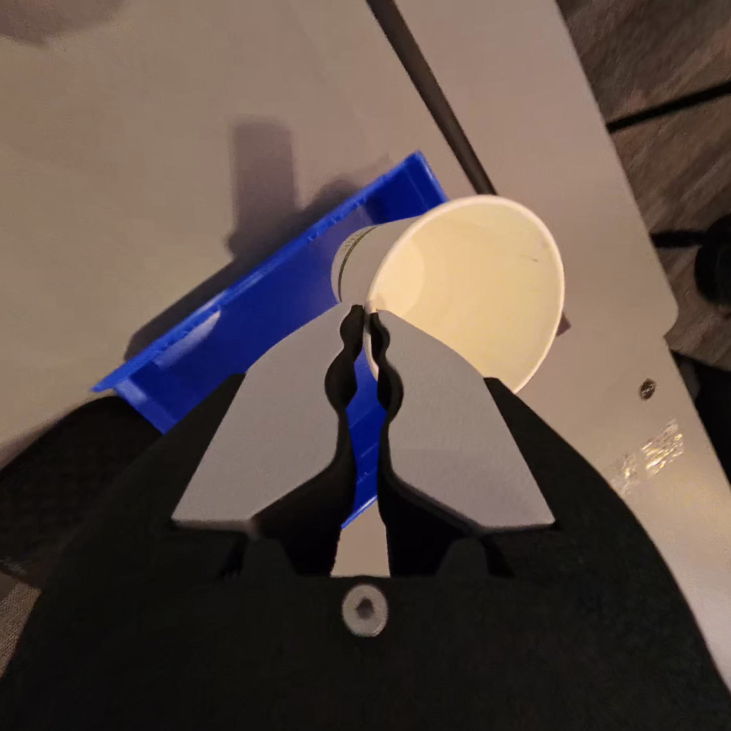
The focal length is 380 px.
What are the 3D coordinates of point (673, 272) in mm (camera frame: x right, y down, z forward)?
(1198, -367, 1470)

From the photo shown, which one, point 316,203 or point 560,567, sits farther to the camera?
point 316,203

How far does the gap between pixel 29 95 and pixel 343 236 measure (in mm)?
258

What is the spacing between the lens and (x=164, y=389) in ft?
1.109

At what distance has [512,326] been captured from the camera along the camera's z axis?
17.4 cm

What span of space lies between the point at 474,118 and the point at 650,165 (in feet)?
4.508

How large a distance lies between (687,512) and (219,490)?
93.5 centimetres

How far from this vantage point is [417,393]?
0.089m

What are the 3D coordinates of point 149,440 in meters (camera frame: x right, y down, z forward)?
(-0.195, 0.067, 0.352)

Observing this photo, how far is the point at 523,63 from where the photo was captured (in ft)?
1.240

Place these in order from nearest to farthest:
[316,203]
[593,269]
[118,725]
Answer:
[118,725] → [316,203] → [593,269]

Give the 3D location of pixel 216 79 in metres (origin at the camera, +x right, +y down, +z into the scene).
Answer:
(-0.124, -0.238, 0.306)

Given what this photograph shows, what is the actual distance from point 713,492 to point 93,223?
1036mm

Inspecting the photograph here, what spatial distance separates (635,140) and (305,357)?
1.688 metres

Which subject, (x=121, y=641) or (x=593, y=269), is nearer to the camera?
(x=121, y=641)

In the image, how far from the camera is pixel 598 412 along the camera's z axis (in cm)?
58.6

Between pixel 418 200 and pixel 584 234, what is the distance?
267 millimetres

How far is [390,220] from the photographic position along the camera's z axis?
36.4 centimetres

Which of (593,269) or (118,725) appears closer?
(118,725)

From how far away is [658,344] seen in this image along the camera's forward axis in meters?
0.589

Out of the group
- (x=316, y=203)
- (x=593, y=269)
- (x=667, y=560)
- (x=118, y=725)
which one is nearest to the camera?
(x=118, y=725)

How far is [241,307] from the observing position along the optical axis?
360mm

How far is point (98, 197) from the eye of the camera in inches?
12.02
